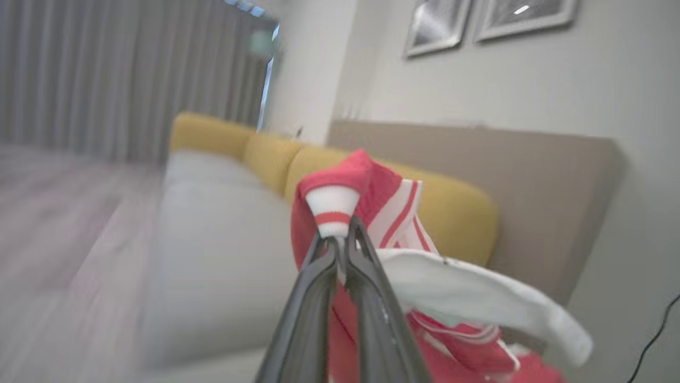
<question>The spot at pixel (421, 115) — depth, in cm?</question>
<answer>152.0 cm</answer>
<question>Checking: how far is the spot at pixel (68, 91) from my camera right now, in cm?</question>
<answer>240.1 cm</answer>
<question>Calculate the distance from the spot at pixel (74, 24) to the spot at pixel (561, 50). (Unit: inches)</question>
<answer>150.8 in</answer>
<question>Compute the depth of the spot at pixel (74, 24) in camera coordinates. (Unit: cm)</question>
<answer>229.2 cm</answer>
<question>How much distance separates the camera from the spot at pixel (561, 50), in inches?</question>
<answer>38.1 in</answer>
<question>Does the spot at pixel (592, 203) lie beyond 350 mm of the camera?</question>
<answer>yes</answer>
